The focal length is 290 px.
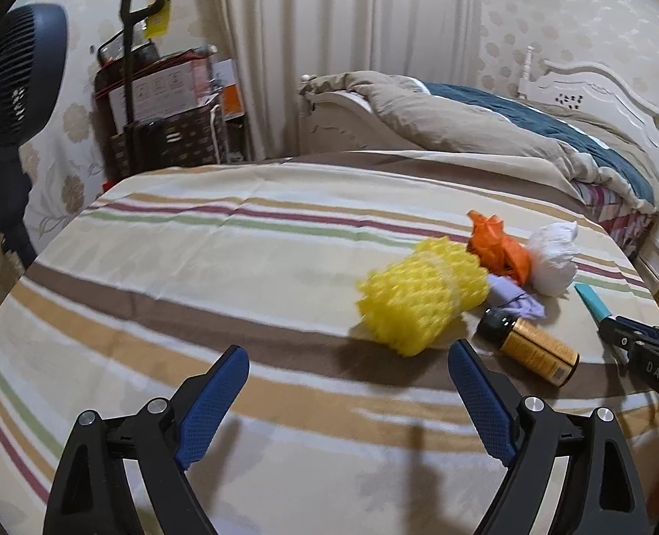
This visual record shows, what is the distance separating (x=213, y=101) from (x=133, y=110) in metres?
0.547

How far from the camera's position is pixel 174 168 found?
14.84 inches

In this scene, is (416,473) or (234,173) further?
(234,173)

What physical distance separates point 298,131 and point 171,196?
170.7cm

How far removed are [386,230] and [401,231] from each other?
14 millimetres

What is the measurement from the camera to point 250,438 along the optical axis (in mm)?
119

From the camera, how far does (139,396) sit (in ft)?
0.423

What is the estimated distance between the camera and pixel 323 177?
1.058ft

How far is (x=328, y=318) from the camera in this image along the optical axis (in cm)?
17.7

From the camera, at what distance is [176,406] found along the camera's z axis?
0.072 metres

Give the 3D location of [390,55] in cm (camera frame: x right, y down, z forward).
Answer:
(41.3, -152.3, 159.0)

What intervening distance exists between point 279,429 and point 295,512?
44 mm

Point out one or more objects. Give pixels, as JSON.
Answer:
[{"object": "yellow foam net", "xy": [420, 300]}]

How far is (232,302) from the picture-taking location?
18.6 cm

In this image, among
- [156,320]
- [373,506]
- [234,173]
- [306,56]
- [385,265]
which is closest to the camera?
[373,506]

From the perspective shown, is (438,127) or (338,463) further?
(438,127)

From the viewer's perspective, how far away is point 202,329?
0.169 meters

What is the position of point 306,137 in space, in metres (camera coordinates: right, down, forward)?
(-0.143, -0.778, 1.574)
